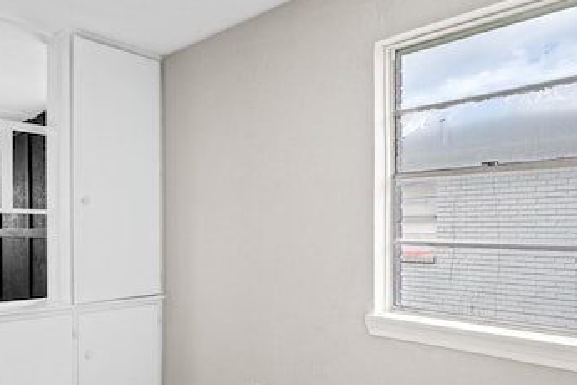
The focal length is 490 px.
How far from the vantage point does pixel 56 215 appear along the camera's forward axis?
290 centimetres

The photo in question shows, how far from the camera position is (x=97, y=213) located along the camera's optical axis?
2983 mm

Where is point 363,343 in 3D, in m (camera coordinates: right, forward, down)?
(0.34, 2.17, 0.68)

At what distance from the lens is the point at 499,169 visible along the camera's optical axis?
1.91 meters

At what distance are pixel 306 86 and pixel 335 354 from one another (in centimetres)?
130

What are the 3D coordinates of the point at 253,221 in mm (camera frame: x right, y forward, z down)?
(-197, 2712, 168)

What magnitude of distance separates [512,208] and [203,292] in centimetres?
185

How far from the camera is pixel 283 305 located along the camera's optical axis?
253 cm

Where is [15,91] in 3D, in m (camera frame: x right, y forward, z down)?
(-2.26, 4.10, -0.83)

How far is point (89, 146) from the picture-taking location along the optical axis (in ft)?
9.73

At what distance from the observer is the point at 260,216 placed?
2677 mm

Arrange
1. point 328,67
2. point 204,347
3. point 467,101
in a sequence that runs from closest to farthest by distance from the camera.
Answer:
point 467,101
point 328,67
point 204,347

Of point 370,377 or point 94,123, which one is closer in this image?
point 370,377

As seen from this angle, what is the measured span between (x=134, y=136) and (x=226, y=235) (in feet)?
3.09

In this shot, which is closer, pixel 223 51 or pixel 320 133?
pixel 320 133

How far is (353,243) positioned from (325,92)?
0.73 m

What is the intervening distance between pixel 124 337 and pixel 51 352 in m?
0.47

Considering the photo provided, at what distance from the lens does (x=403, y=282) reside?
2181mm

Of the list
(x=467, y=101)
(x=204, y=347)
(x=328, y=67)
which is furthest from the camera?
(x=204, y=347)

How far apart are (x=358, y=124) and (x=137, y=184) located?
1.61 metres

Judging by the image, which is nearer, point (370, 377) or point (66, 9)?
point (370, 377)

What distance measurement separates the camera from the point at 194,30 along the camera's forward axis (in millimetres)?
2981

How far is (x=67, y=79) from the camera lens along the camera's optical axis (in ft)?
9.63
